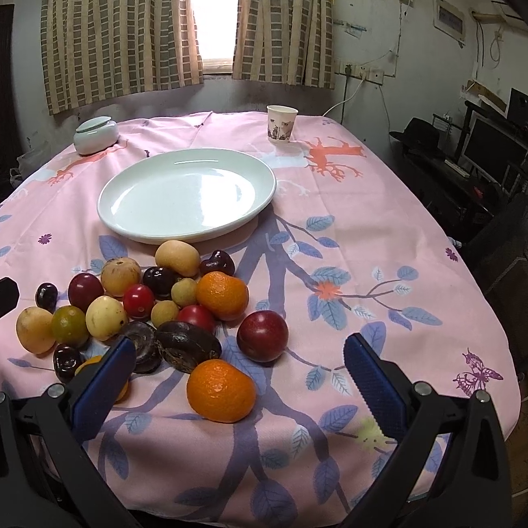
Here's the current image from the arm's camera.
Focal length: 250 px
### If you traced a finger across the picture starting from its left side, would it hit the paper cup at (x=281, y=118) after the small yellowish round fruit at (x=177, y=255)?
yes

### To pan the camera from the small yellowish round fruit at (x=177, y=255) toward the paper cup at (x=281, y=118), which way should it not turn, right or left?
left

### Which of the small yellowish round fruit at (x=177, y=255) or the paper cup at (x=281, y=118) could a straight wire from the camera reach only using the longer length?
the paper cup

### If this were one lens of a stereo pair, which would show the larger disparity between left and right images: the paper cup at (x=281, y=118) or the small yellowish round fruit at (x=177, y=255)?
the small yellowish round fruit

